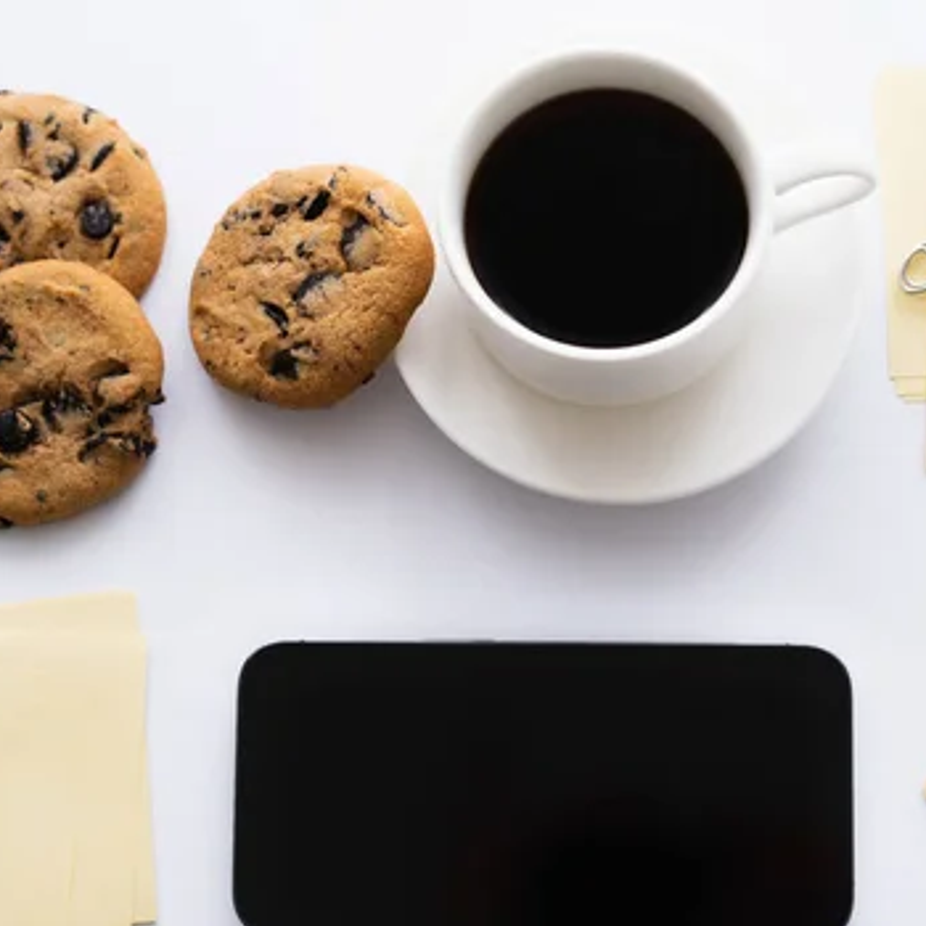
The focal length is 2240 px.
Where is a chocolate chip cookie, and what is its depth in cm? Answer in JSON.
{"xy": [33, 194], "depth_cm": 54.1}
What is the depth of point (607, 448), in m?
0.517
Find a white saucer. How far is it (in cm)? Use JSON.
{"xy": [662, 427], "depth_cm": 51.7}
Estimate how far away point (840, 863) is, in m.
0.534
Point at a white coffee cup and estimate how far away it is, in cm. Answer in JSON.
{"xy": [720, 316], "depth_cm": 48.4}
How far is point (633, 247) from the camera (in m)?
0.497
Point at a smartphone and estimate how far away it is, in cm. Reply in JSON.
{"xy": [541, 792], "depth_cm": 53.6}
